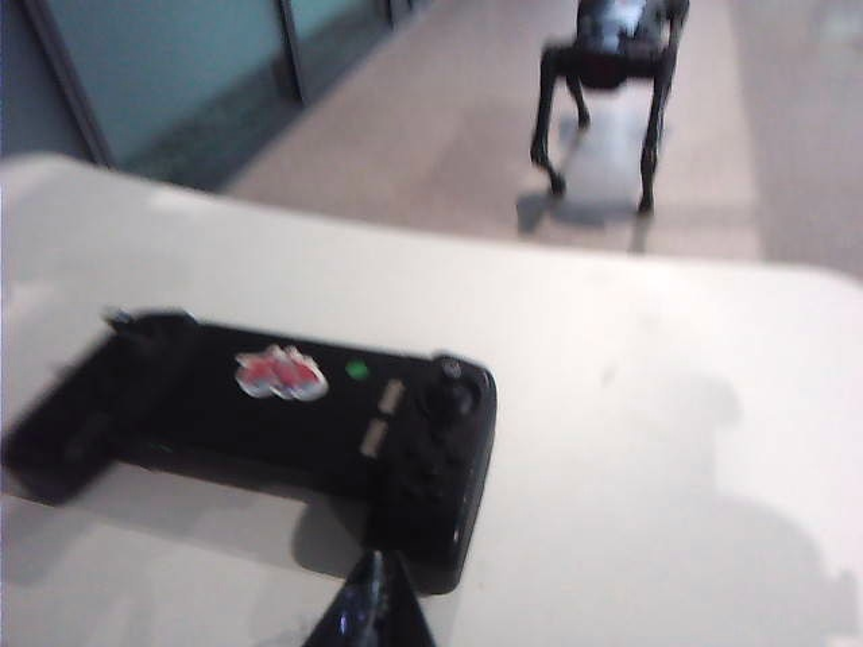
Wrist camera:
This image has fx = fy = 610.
Please say whether the green light at pixel (355, 367) lies to the right of the robot's hand.
Answer: no
Check whether the reddish sticker lies right of the TCP.
Answer: no
Determine the axial distance between the fingertips and the reddish sticker. (in centimeters) Tell me briefly.
Answer: Around 18.9 cm to go.
